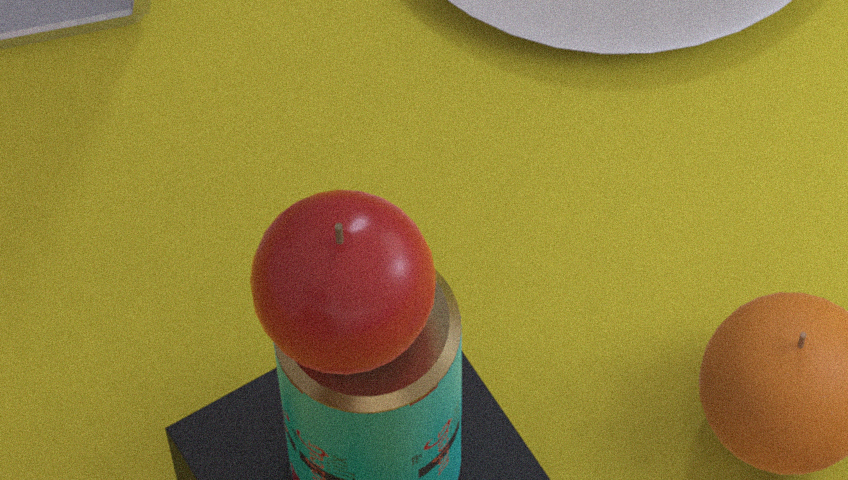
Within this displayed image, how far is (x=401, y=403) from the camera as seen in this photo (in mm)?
916

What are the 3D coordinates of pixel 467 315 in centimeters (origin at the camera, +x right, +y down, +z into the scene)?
(1.9, 3.3, 115.8)

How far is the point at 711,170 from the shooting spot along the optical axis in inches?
46.91

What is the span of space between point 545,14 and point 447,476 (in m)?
0.292

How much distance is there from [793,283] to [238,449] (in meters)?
0.273

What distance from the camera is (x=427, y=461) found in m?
0.970

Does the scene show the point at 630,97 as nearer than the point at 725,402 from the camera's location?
No

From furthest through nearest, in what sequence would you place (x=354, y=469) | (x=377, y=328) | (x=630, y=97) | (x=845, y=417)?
(x=630, y=97) > (x=845, y=417) > (x=354, y=469) > (x=377, y=328)

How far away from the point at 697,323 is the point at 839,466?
3.47 inches

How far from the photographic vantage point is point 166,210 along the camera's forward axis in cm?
118.5

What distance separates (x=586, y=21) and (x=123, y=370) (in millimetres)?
265

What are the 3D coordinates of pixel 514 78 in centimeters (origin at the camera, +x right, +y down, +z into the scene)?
(4.1, -7.4, 121.6)

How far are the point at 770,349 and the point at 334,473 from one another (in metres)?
0.206

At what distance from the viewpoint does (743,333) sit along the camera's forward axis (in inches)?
42.59

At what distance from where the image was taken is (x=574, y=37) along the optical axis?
1.209m

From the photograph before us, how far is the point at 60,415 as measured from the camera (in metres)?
1.137

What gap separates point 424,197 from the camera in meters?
1.186

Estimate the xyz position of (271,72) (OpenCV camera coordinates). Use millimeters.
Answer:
(-70, -77, 1219)

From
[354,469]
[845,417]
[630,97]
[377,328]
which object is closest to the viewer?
[377,328]

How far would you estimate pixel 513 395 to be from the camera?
114.0 cm

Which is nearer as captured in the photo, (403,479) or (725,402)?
(403,479)

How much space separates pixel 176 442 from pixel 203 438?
0.011 metres
